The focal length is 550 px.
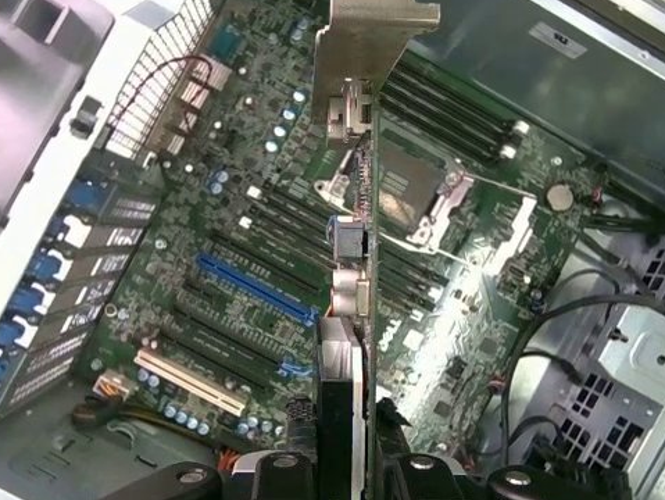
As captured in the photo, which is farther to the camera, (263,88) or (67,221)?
(263,88)

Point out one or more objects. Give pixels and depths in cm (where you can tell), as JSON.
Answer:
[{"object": "gpu", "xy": [351, 332]}, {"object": "motherboard", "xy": [221, 232], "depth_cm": 39.5}, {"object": "bracket", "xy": [376, 11], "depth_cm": 12.1}, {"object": "socket", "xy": [414, 193], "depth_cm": 40.4}]

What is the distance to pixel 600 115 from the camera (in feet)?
1.15

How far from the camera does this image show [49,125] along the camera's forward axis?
40.4 centimetres

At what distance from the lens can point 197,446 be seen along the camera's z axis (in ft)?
1.29

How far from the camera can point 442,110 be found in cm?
40.4

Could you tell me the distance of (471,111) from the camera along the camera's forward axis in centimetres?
40.5

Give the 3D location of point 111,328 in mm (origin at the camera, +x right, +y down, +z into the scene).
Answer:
(-162, 58, 395)

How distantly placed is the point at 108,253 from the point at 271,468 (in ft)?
0.90

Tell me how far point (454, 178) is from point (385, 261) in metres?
0.08

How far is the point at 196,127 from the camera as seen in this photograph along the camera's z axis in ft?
1.28

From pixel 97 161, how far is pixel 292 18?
0.19m

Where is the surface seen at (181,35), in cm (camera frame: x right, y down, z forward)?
(-8.6, -12.2, 30.8)

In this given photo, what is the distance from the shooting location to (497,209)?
0.41 m

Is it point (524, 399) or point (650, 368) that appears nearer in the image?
point (650, 368)

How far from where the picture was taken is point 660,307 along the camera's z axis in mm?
352

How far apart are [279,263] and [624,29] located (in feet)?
0.82
